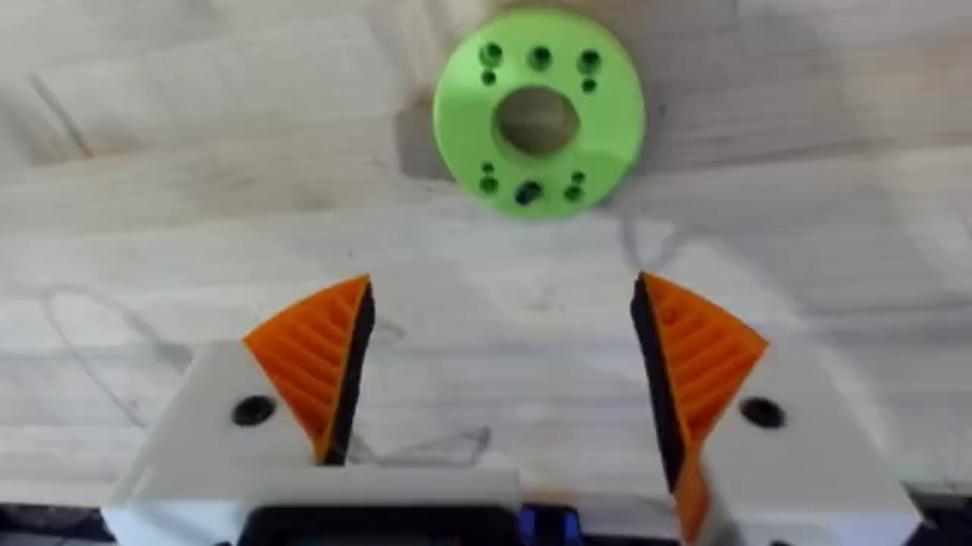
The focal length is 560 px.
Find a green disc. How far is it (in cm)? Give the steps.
Position in the image: (541, 47)
Opposite edges: (435, 112), (644, 112)
Size in the image = 644 − 435 = 209 px
Physical size ≈ 8.6 cm
Distance = focal length × physical size ÷ size in the image = 560 × 8.6 ÷ 209 = 23.0 cm
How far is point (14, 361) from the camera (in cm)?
43.9
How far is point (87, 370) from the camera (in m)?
0.430
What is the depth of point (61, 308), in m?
0.389
